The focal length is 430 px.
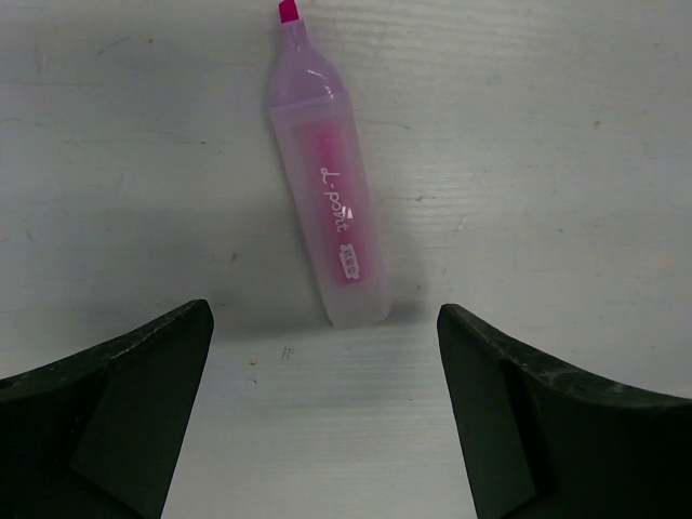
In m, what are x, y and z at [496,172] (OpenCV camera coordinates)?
(0.055, -0.031, 0.146)

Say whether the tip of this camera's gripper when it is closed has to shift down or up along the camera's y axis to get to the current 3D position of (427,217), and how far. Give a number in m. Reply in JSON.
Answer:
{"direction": "up", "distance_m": 0.033}

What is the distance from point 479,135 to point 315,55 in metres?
0.059

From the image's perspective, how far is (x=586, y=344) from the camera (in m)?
0.183

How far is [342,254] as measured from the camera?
0.456 ft

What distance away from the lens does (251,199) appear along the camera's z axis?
5.53 inches

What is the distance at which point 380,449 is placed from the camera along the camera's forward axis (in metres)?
0.196

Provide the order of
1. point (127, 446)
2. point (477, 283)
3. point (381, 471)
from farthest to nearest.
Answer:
point (381, 471)
point (477, 283)
point (127, 446)

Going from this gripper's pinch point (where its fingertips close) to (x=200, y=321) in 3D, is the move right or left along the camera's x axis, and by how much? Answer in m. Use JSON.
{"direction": "left", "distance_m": 0.041}

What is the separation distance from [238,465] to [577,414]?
0.166m

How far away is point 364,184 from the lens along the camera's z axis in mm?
141

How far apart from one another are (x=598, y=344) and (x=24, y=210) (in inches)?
8.89

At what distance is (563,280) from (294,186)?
0.114 meters

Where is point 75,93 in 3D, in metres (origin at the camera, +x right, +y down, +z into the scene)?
(-0.076, -0.049, 0.122)

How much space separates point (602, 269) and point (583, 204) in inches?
1.23

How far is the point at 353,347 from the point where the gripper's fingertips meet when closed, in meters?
0.029

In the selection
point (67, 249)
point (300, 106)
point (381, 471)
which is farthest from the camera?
point (381, 471)

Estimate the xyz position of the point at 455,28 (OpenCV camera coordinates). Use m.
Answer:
(0.035, -0.070, 0.126)

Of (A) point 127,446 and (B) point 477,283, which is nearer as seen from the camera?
(A) point 127,446

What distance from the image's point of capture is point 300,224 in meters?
0.146

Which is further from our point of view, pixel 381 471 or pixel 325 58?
pixel 381 471

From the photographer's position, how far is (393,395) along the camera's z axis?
18.3 cm

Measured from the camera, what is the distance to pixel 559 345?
0.182 meters

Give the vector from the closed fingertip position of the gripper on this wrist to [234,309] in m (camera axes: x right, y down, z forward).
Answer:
(-0.033, 0.000, 0.008)

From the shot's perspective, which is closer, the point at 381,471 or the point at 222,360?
the point at 222,360

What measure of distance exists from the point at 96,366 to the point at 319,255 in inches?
2.91

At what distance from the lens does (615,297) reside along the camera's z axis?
0.175 meters
